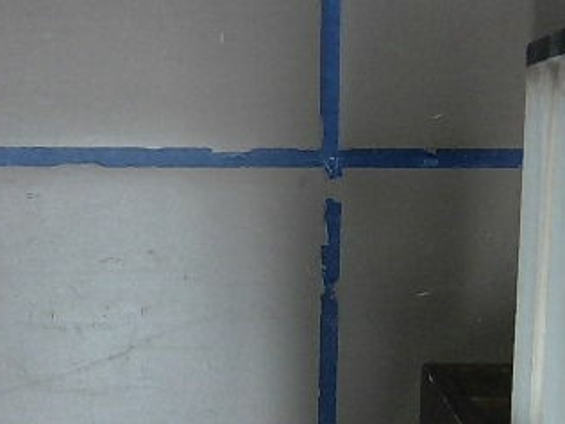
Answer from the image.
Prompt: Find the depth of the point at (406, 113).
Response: 44 centimetres

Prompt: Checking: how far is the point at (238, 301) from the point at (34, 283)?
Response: 11 centimetres

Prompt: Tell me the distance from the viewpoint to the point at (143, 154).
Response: 44 centimetres

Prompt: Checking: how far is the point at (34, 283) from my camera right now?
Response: 44 centimetres

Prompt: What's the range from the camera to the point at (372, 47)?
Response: 43 centimetres

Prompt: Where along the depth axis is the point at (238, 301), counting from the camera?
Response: 45 centimetres

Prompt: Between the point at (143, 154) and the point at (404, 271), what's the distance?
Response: 15 centimetres

